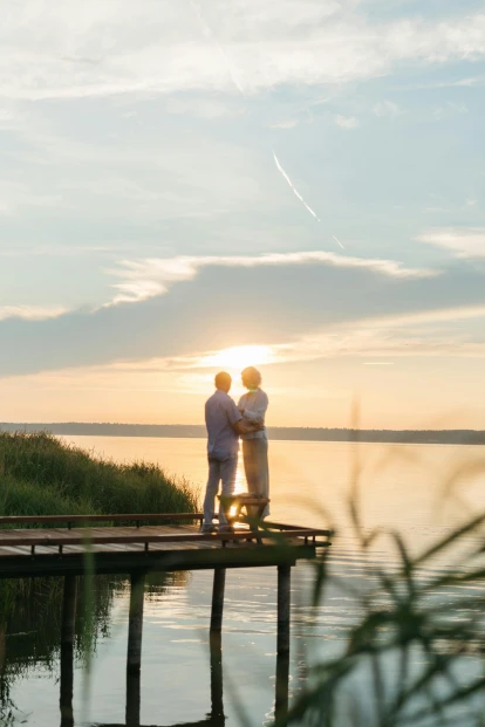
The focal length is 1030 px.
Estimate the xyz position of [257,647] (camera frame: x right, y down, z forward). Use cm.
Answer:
(28, 549, 1982)

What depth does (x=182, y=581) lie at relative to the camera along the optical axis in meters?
30.1

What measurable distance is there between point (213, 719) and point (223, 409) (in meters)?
4.65

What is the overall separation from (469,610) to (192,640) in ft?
66.5

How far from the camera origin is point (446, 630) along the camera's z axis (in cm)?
92

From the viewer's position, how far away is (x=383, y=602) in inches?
40.9

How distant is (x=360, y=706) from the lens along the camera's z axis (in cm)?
102

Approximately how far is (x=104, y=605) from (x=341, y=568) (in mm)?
23112

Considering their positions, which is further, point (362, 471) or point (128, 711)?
point (128, 711)

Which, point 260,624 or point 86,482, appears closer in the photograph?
point 260,624

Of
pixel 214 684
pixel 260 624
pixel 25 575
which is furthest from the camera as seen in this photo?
pixel 260 624

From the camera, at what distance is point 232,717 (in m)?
15.8

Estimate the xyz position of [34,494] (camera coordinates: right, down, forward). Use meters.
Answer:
(-4.61, 2.92, 22.88)

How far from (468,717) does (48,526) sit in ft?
71.5

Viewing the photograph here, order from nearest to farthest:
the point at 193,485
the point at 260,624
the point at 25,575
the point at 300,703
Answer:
the point at 300,703, the point at 25,575, the point at 260,624, the point at 193,485

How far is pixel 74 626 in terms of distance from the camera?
1885 cm

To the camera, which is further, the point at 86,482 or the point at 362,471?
the point at 86,482

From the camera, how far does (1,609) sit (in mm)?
17565

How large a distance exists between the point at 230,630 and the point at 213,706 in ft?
18.0

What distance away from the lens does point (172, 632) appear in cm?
2130

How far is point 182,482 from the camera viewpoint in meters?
33.6

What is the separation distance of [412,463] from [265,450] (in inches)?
583

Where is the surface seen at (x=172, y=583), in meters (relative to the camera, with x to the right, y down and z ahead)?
(-1.97, 6.24, 29.17)
